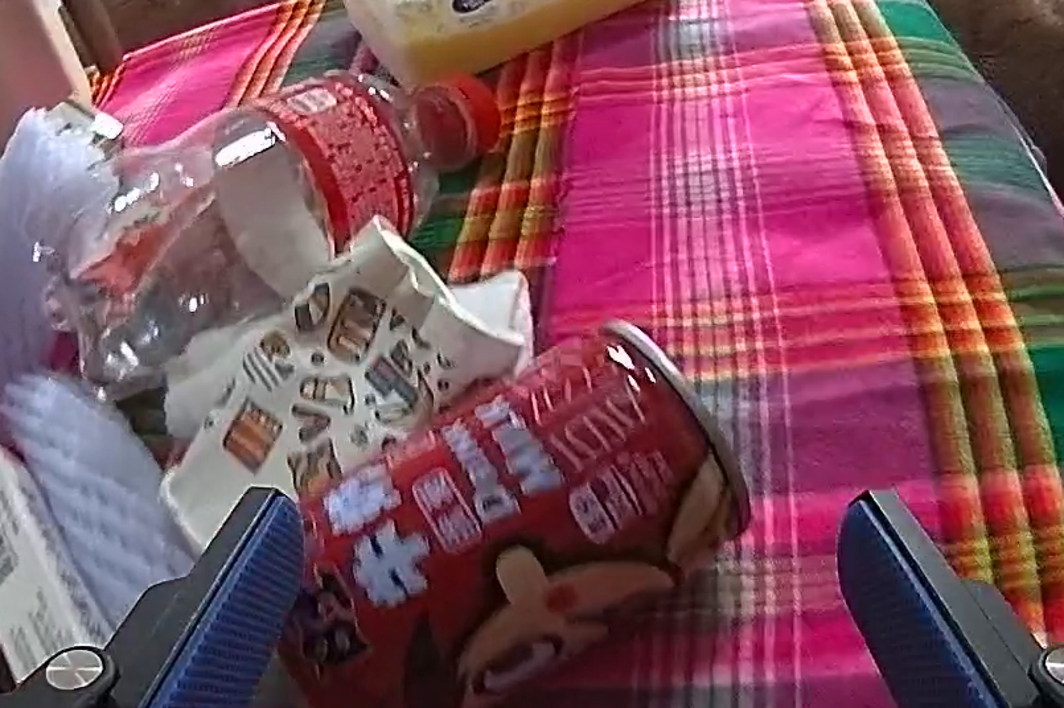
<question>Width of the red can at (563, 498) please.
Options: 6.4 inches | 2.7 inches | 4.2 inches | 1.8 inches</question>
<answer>1.8 inches</answer>
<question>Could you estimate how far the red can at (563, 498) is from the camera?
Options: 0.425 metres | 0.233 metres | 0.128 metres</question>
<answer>0.128 metres</answer>
